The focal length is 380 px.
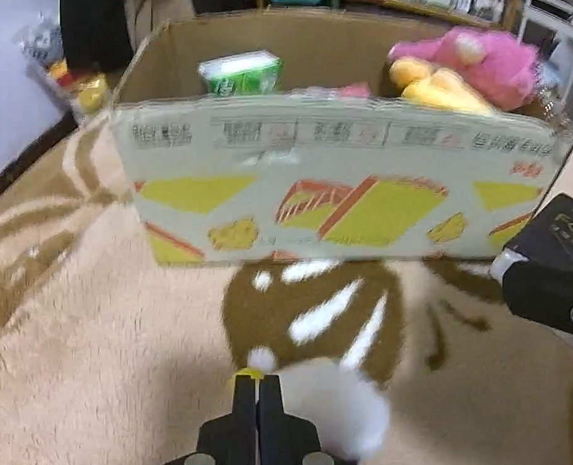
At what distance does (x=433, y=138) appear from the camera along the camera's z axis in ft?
0.544

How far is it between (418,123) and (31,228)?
289mm

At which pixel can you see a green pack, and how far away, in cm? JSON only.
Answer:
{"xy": [240, 71], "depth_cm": 23.9}

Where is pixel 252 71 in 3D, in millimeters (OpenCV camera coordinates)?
(-21, -109, 242)

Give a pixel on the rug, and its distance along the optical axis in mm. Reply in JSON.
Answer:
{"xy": [43, 355], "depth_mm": 179}

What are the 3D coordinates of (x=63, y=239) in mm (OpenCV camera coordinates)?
(-169, 1, 259)

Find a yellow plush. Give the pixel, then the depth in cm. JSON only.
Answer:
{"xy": [434, 87], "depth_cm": 20.0}

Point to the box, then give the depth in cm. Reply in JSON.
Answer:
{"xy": [343, 180], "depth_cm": 18.5}

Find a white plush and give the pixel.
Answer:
[340, 411]

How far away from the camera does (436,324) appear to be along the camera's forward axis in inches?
8.42

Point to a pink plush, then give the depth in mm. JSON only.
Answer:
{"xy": [480, 58], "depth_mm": 188}

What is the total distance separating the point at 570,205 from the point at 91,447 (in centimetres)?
25.3

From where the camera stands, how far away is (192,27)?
24.5 cm

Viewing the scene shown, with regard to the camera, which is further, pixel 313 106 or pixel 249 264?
pixel 249 264

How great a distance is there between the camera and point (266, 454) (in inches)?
2.90

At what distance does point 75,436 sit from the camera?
0.154 m

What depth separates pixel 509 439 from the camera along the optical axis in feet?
0.534

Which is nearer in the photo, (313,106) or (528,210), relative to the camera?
(313,106)

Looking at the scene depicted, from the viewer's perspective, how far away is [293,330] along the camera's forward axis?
0.206 meters

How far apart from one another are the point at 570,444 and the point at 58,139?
54.25 inches

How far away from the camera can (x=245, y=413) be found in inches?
3.52

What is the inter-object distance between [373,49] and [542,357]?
247 millimetres

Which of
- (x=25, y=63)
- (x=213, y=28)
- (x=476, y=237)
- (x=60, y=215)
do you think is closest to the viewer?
(x=476, y=237)
